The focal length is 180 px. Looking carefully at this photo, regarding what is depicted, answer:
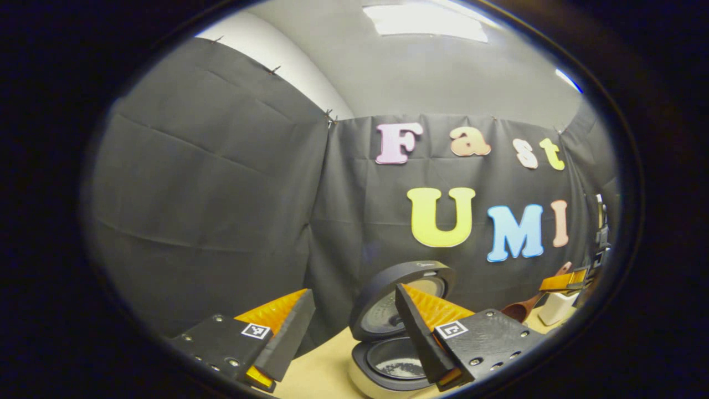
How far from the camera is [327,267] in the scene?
35.78 inches

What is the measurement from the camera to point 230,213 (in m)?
0.596

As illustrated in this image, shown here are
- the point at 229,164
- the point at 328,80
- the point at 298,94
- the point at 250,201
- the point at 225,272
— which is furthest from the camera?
the point at 328,80

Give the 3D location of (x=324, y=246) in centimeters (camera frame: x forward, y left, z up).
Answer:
(95.8, 17.2, -28.7)

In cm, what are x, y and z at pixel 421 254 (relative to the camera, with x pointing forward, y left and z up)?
(77.6, -32.4, -29.2)

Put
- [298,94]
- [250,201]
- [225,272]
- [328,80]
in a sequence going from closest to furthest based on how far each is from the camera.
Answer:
1. [225,272]
2. [250,201]
3. [298,94]
4. [328,80]

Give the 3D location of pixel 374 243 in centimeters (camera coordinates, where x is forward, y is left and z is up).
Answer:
(87.5, -9.9, -24.0)

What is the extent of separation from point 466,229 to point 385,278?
2.106 ft

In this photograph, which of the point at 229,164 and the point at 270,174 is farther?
the point at 270,174

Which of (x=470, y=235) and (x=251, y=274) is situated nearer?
(x=251, y=274)

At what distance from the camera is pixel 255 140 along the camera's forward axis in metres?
0.711

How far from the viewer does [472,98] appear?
1823 millimetres

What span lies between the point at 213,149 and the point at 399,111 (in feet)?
10.223

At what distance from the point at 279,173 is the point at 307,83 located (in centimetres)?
175.5

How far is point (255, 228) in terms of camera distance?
69.8 cm

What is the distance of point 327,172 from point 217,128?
0.723 meters

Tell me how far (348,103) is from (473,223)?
3.123 m

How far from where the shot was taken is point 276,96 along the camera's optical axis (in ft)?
2.634

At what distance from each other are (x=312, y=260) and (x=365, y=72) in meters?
2.757

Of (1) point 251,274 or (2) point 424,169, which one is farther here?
(2) point 424,169

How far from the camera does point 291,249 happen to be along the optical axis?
0.865 meters

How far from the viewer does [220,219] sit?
55.2 cm

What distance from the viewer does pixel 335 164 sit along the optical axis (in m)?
1.108
